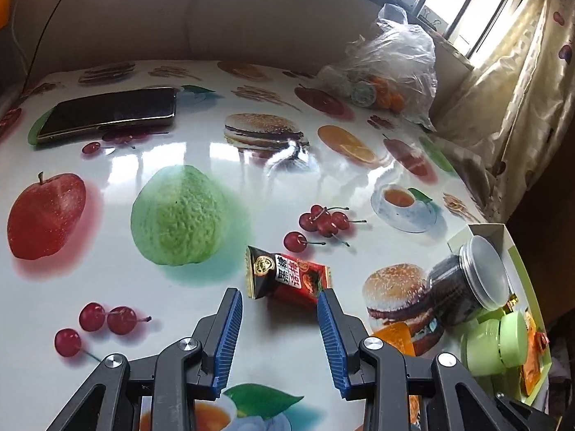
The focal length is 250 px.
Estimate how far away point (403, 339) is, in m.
0.151
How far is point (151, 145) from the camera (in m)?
0.200
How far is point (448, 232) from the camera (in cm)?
26.1
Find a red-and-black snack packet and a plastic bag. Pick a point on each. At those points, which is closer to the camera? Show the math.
Red-and-black snack packet: at (278, 275), depth ≈ 14.6 cm
Plastic bag: at (387, 71), depth ≈ 33.0 cm
Compare the depths: 14.6 < 33.0
Answer: red-and-black snack packet
